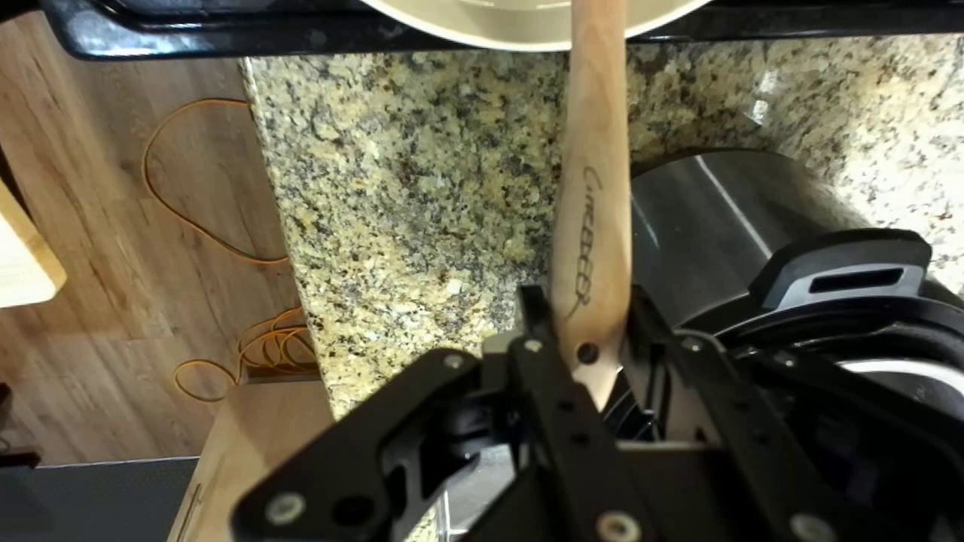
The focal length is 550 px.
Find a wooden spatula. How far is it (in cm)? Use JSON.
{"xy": [595, 189], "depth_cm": 15.7}
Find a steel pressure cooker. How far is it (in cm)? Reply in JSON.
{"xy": [694, 226], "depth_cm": 31.8}
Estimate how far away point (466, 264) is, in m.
0.466
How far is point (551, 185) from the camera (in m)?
0.424
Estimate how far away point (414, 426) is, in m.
0.100
